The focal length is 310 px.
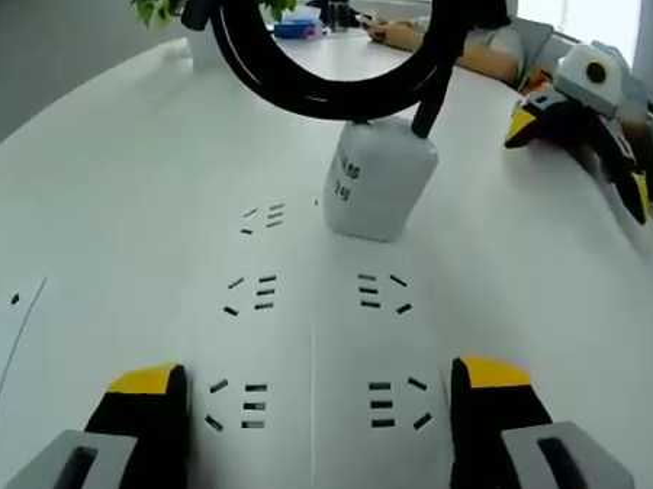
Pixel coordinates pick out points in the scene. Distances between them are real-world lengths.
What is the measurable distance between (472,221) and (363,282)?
0.111 meters

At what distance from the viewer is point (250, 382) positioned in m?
0.092

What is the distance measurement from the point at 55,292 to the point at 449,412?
8.76 inches

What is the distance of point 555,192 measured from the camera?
0.715 feet

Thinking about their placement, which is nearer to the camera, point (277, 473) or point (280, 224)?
point (277, 473)

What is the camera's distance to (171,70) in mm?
528

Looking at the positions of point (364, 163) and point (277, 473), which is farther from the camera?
point (364, 163)

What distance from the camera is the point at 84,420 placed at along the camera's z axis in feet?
0.303

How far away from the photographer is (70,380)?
10.4 cm

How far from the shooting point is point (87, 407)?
9.8 cm

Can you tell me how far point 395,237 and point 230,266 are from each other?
3.04 inches

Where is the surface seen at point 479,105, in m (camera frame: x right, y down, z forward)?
(0.216, -0.189, 0.358)

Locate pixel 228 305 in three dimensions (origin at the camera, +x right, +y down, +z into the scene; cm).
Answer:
(-4.0, 2.5, 12.0)

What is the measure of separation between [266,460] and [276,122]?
0.292m

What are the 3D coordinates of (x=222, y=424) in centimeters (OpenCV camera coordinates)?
(-3.2, 5.8, 8.2)

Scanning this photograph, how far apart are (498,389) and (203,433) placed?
0.305 ft

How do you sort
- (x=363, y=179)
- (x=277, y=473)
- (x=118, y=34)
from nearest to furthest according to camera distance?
(x=277, y=473) → (x=363, y=179) → (x=118, y=34)

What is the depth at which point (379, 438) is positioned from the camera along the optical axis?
0.247 ft

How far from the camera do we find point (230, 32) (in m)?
0.088

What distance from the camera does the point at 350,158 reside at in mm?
120

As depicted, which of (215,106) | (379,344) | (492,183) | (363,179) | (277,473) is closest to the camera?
(277,473)

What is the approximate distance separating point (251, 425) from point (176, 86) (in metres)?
0.524
